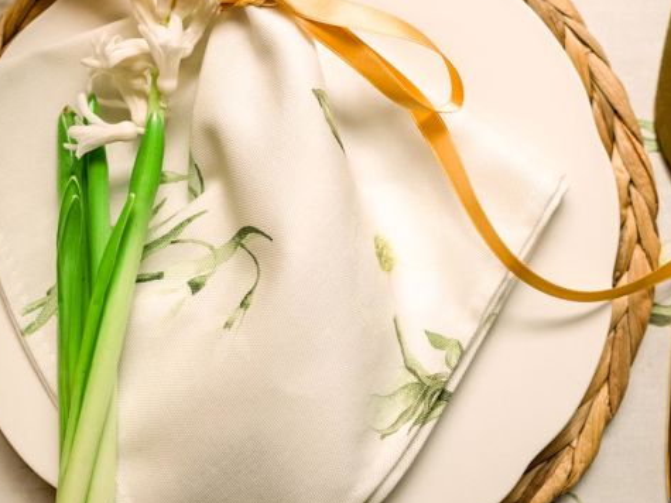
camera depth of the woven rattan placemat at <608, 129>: 603 millimetres.
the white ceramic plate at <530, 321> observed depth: 585 millimetres.
